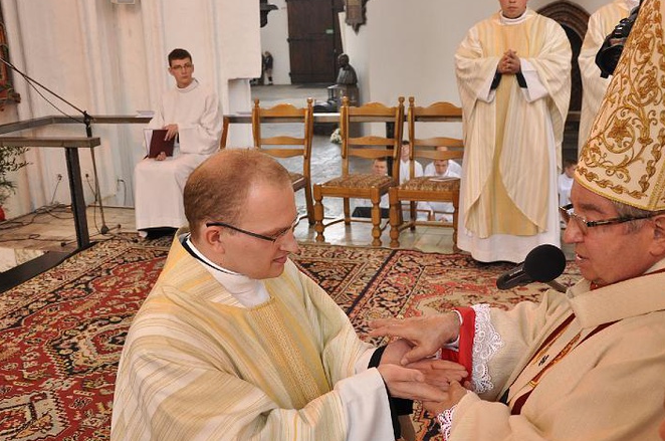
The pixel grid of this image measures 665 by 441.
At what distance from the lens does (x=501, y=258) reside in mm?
5929

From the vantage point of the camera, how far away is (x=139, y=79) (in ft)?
30.5

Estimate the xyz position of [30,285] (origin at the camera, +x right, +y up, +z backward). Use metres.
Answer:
(-2.40, -0.52, -5.84)

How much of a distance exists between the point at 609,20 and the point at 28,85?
665 centimetres

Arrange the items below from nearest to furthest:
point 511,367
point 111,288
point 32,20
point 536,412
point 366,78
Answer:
point 536,412 → point 511,367 → point 111,288 → point 32,20 → point 366,78

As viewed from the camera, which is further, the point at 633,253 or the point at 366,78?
the point at 366,78

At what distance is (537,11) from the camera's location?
9.42 m

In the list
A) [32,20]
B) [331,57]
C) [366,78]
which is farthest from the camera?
[331,57]

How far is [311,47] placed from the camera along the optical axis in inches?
791

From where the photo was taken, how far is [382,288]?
542 cm

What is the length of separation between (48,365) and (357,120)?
386 cm

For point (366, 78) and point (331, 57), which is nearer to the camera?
point (366, 78)

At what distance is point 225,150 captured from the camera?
2.06 metres

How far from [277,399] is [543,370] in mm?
724

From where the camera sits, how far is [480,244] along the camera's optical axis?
19.5 feet

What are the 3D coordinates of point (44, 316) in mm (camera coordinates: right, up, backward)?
(-2032, -681, -5193)

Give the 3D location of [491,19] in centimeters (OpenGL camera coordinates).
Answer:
(128, 162, -593)

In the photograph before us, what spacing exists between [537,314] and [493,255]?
3.71 metres

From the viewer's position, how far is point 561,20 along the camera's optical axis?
9269 mm

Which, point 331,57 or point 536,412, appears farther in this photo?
point 331,57

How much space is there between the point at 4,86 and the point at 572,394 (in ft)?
28.0

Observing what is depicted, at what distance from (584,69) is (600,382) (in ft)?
15.6

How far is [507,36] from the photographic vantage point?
5.85m
